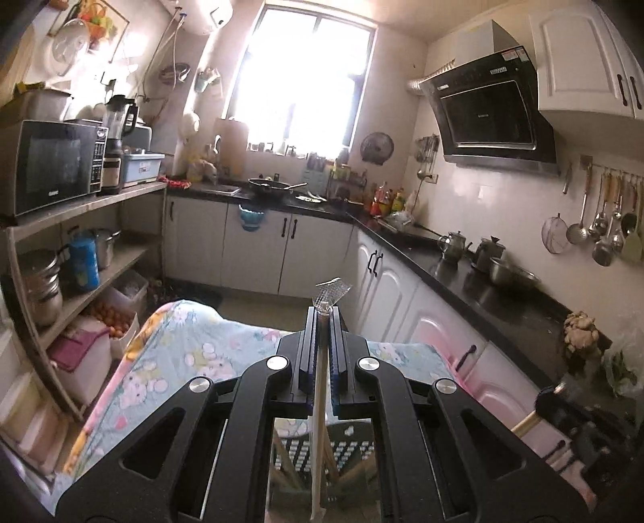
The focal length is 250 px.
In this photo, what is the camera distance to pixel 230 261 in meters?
1.568

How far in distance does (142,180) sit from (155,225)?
0.375m

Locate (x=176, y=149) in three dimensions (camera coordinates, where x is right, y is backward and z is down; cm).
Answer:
(-105.8, -146.6, -77.9)

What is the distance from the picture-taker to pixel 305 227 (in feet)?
5.178

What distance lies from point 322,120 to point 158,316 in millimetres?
2022

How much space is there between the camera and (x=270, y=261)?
1618 millimetres

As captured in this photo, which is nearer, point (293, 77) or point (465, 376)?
point (465, 376)

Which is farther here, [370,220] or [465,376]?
[370,220]

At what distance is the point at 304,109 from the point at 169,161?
1203 mm

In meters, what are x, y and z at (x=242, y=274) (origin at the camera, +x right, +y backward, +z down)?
(-0.537, -1.620, 0.124)

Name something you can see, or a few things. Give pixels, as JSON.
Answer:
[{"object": "wrapped pale wooden utensil", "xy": [318, 423]}]

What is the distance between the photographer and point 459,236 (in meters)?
1.018

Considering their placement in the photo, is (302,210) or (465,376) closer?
(465,376)

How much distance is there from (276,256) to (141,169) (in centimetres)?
101.6

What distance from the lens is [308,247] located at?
1628 mm

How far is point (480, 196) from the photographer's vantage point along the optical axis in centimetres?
120.6

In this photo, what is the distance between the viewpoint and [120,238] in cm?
116.7

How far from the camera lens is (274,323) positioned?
4.877ft
